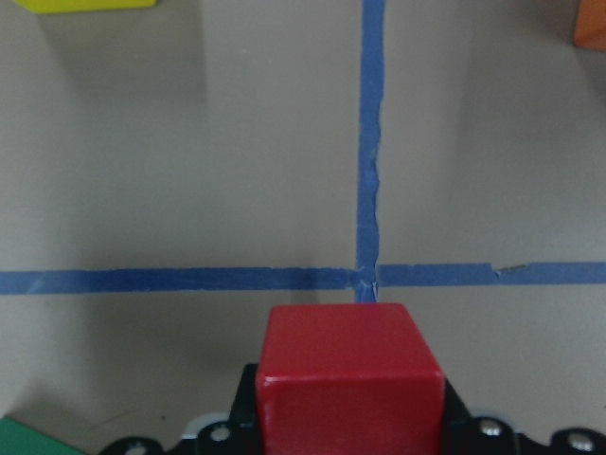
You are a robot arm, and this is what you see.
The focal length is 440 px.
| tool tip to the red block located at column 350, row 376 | 1.8in |
